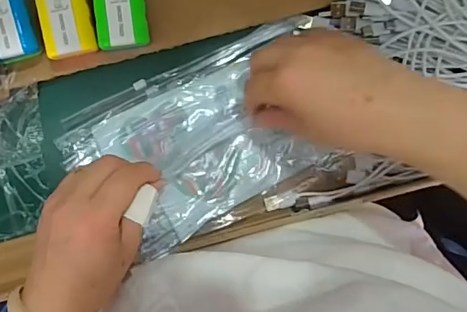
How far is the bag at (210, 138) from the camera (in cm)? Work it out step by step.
Opposite edges: (61, 156), (320, 22)
Physical size ≈ 25.6 cm
Size in the image = √((320 - 61)² + (156 - 22)²) = 292 px
Focal length ≈ 450 px
Depth = focal length × physical size / size in the image = 450 × 25.6 / 292 = 39.5 cm
